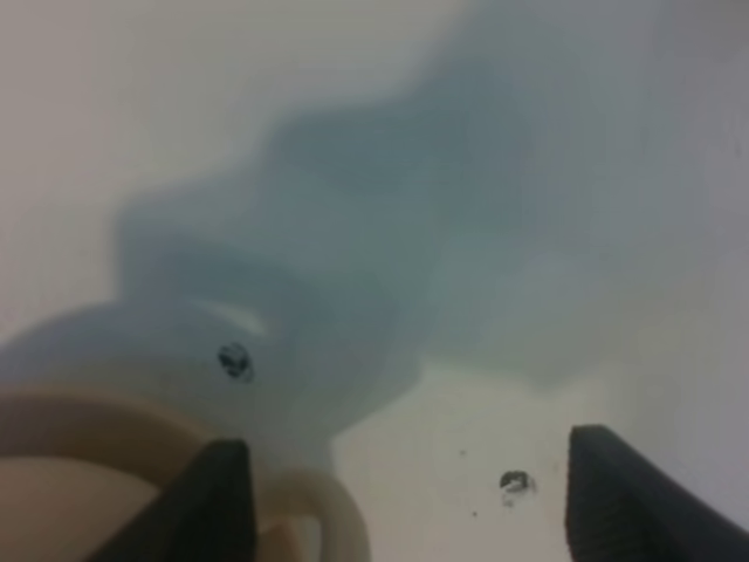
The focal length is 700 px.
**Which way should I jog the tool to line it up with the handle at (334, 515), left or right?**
left

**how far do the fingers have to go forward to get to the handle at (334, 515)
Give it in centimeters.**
3

